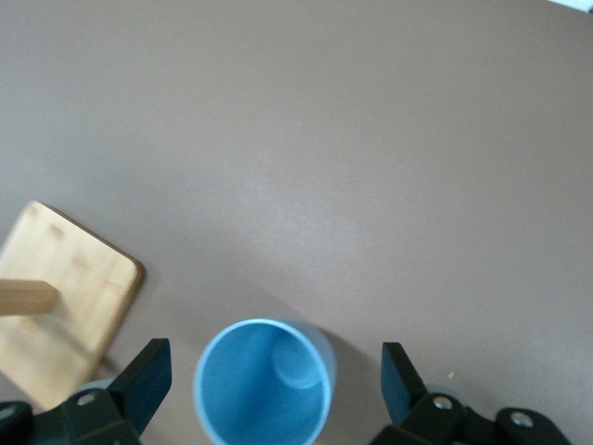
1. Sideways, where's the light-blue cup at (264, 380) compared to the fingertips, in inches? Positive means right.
-0.7
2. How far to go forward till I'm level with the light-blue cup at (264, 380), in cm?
11.4
